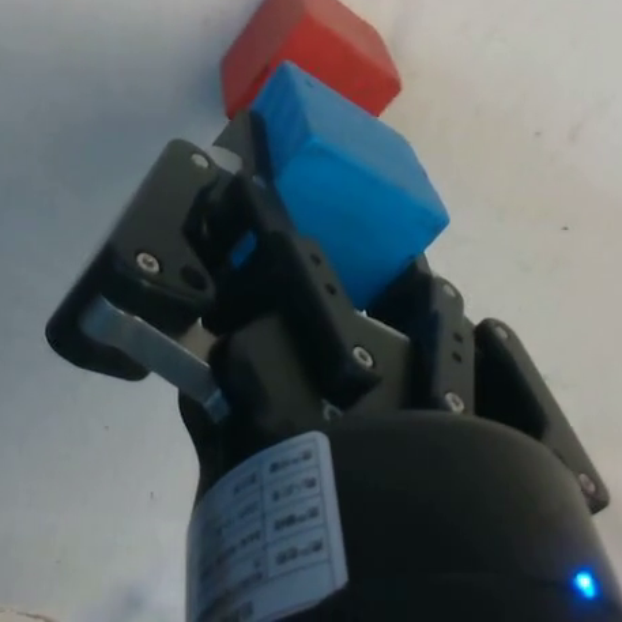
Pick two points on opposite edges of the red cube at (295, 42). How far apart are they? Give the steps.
Actual span ~ 6.1 cm
Edge pixels: (232, 44), (382, 41)
Apparent span = sqrt((382 - 232)**2 + (44 - 41)**2) = 150 px
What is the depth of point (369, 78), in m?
0.31
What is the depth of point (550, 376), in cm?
48.4
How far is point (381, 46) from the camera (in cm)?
33.2
